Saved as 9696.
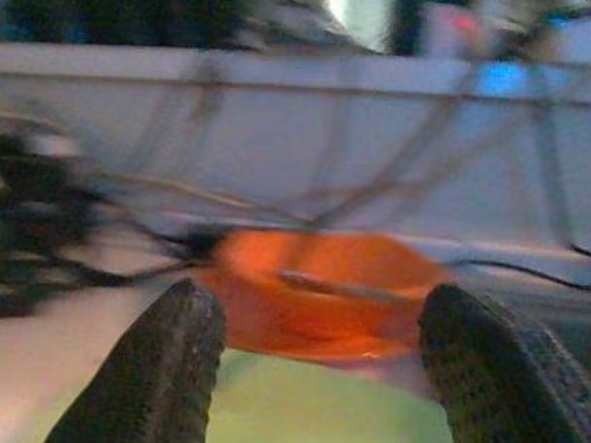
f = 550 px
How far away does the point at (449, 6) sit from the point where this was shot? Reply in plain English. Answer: The picture puts the point at (449, 6) at a depth of 62.8 cm.
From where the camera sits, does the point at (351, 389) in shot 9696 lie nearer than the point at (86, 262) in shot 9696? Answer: yes
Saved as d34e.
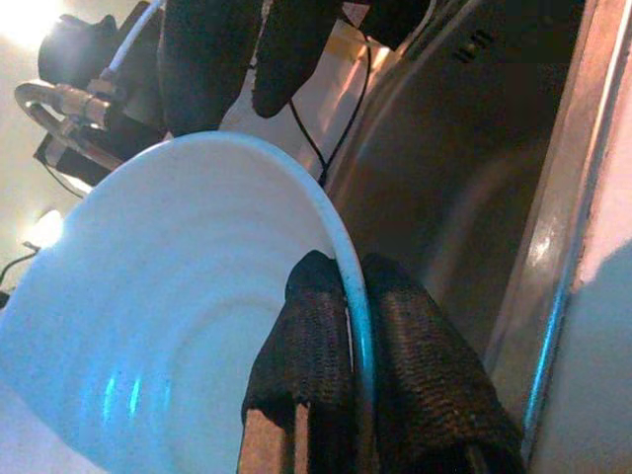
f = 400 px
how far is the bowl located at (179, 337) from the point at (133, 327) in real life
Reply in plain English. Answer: Measured in 3D, the distance from the point at (133, 327) to the bowl located at (179, 337) is 2.2 cm.
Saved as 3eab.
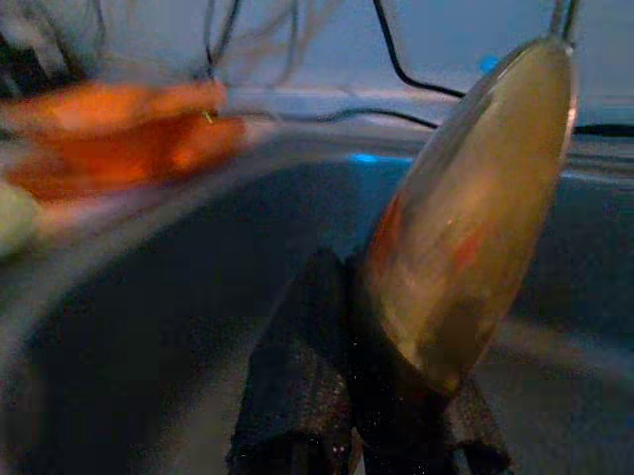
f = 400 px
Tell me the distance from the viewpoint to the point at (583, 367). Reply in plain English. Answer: The distance from the camera to the point at (583, 367) is 34.0 cm.
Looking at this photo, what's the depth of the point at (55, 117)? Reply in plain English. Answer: The point at (55, 117) sits 39.0 cm from the camera.
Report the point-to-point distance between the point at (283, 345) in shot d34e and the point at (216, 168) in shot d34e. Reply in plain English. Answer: Straight-line distance, the point at (283, 345) in shot d34e to the point at (216, 168) in shot d34e: 8.3 cm.
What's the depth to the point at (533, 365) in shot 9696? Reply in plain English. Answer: The camera depth at the point at (533, 365) in shot 9696 is 7.0 cm.
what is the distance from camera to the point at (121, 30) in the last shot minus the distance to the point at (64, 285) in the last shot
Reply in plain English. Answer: Relative to the point at (64, 285) in the last shot, the point at (121, 30) in the last shot is further back by 34.8 cm.
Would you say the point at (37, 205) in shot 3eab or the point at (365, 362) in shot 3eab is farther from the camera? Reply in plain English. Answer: Measured from the camera, the farther of the point at (37, 205) in shot 3eab and the point at (365, 362) in shot 3eab is the point at (37, 205) in shot 3eab.
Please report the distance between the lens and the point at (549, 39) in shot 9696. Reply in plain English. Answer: In camera coordinates, the point at (549, 39) in shot 9696 has a depth of 55.9 cm.
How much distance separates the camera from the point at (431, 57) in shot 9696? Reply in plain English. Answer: The point at (431, 57) in shot 9696 lies at roughly 63.9 cm from the camera.
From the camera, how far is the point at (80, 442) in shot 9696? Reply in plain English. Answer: The point at (80, 442) in shot 9696 lies at roughly 6.0 cm from the camera.
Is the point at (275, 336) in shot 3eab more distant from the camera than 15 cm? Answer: no
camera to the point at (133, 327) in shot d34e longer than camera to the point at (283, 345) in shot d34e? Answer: yes
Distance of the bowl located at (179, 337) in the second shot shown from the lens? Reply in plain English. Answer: In camera coordinates, the bowl located at (179, 337) in the second shot shown has a depth of 16.9 cm.
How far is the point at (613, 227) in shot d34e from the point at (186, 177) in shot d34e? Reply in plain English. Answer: Straight-line distance, the point at (613, 227) in shot d34e to the point at (186, 177) in shot d34e: 14.1 cm.
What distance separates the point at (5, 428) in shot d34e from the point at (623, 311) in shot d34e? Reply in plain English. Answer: distance from the point at (5, 428) in shot d34e to the point at (623, 311) in shot d34e is roughly 21.6 cm
